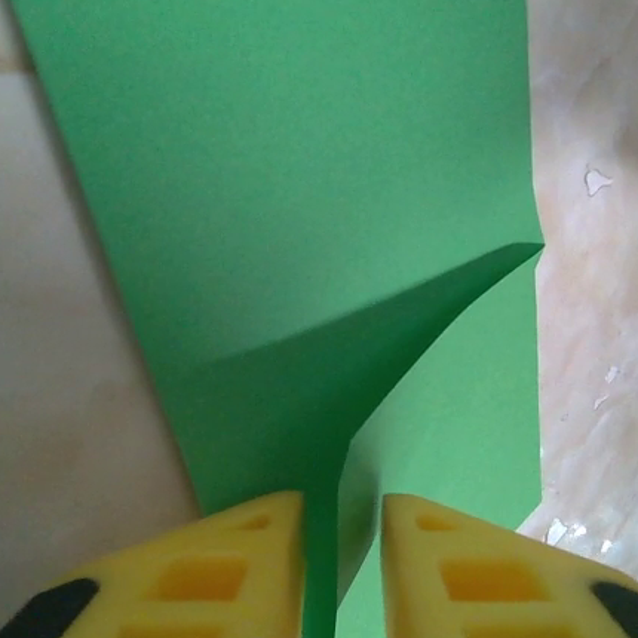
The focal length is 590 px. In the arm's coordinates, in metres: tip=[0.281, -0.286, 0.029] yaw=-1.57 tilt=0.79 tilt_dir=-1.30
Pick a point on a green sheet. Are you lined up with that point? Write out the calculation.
Green sheet: pixel (294, 125)
Going straight down, the gripper lands at: (297, 492)
Error right in the image ≈ 0.001 m
Error up in the image ≈ 0.061 m
Image right, in the arm's axes = (cos(yaw), sin(yaw)) = (cos(-1.57), sin(-1.57)) = (0.001, -1.000)
Image up, in the arm's axes = (-sin(yaw), cos(yaw)) = (1.000, 0.001)
Move = error right * image right + error up * image up = 0.001 * (0.001, -1.000) + 0.061 * (1.000, 0.001) = (0.061, -0.001) m
New position = tip + move = (0.281, -0.286) + (0.061, -0.001) = (0.342, -0.287) m
Length of the move = sqrt(0.061^2 + (-0.001)^2) = 0.061 m
Lined up (within 0.02 m)? 0.061 >= 0.02, so no
